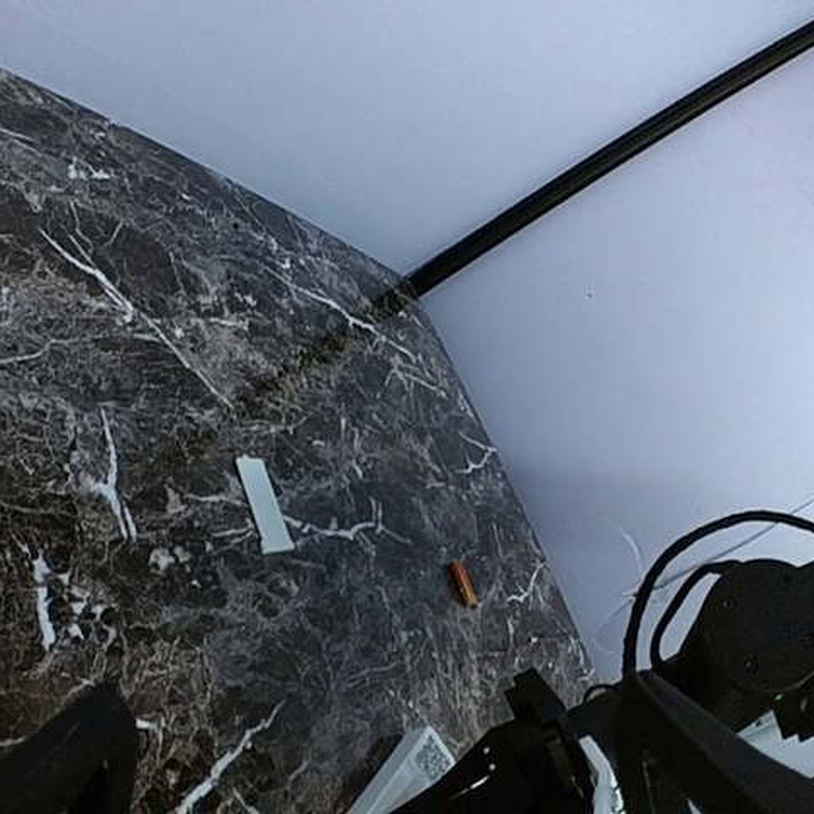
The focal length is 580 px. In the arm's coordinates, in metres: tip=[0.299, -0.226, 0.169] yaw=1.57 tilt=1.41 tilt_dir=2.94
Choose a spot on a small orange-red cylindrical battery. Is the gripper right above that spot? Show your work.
Small orange-red cylindrical battery: pixel (458, 572)
Going straight down, the gripper lands at: (31, 782)
Gap right in the image ≈ 0.305 m
Gap up in the image ≈ 0.266 m
Image right, in the arm's axes = (cos(yaw), sin(yaw)) = (cos(1.57), sin(1.57)) = (0.001, 1.000)
Image up, in the arm's axes = (-sin(yaw), cos(yaw)) = (-1.000, 0.001)
Move = gap right · image right + gap up · image up = 0.305 · (0.001, 1.000) + 0.266 · (-1.000, 0.001) = (-0.266, 0.305) m
New position = tip + move = (0.299, -0.226) + (-0.266, 0.305) = (0.033, 0.079) m
Distance to move = √((-0.266)² + 0.305²) = 0.405 m
Lined up (within 0.02 m)? 0.405 ≥ 0.02, so no
